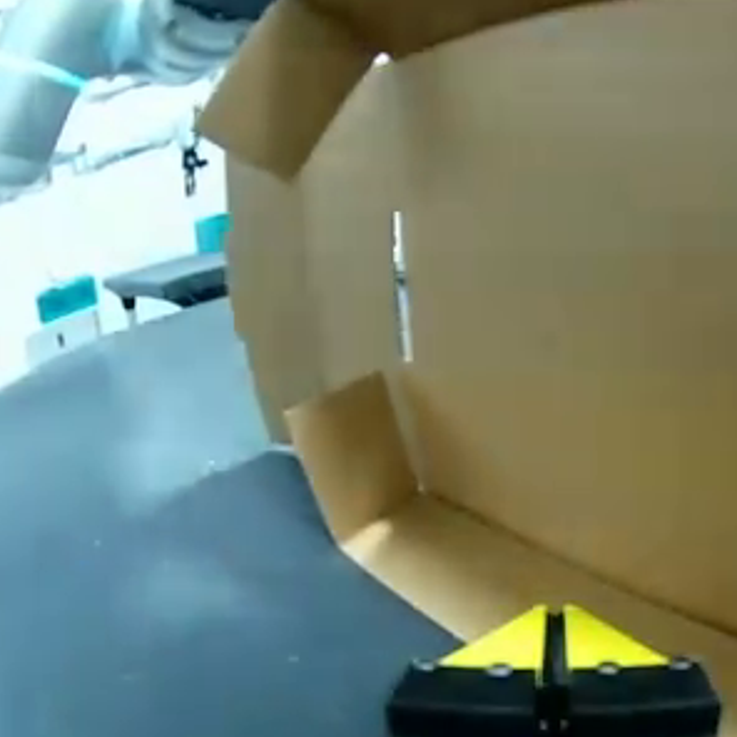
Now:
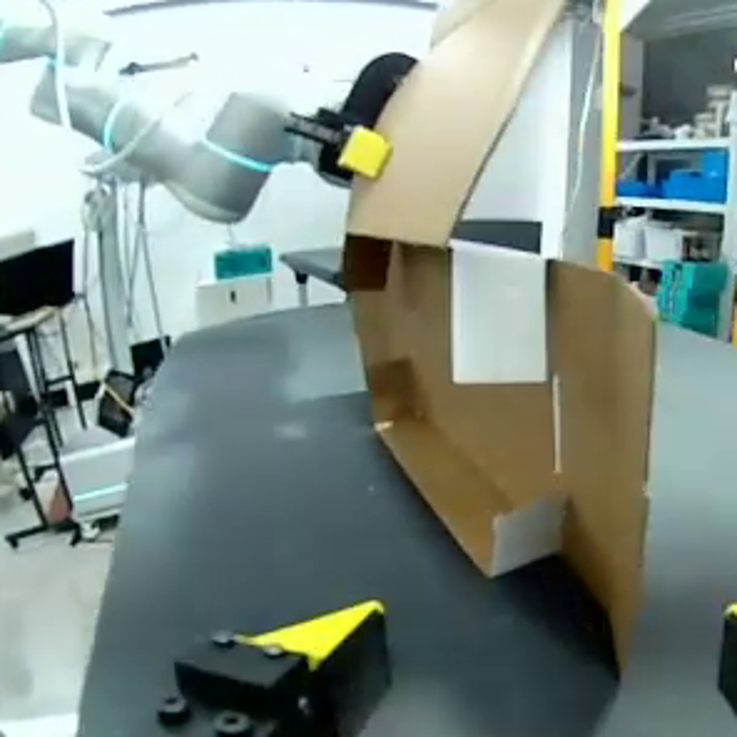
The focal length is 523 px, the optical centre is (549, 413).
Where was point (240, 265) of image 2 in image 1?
[63, 302]
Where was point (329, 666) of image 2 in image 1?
on the gripper
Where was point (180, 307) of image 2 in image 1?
[7, 365]
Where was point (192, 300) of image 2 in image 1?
[21, 355]
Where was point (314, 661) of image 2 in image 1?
on the gripper
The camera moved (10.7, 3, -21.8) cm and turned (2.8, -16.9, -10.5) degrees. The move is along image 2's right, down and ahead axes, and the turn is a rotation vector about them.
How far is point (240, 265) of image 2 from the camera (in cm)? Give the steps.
In image 1: (63, 302)
Lens distortion: too large to triangulate
Depth by eye ≈ 243.1 cm
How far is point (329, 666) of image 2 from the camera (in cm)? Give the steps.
In image 1: it moves with the camera, so can't triangulate
Depth by eye ≈ 8.2 cm
